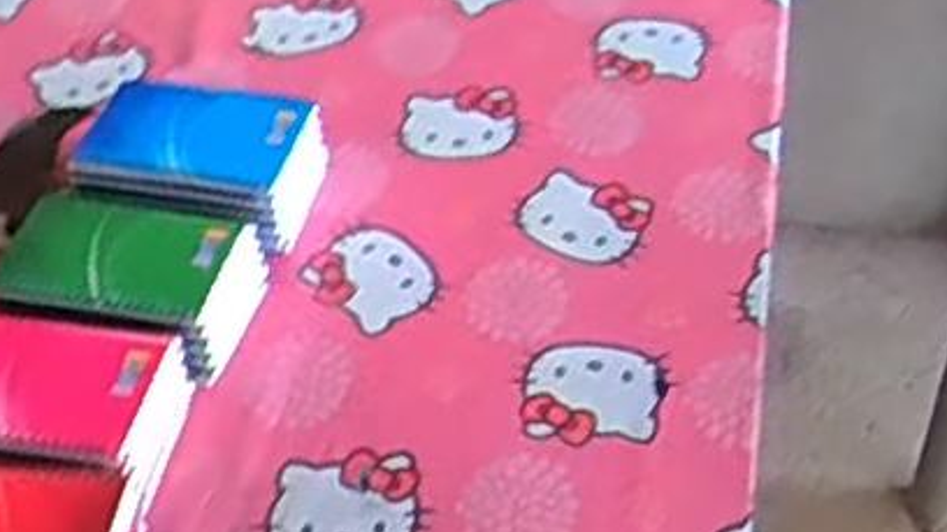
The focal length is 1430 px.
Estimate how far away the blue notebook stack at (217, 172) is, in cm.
89.0
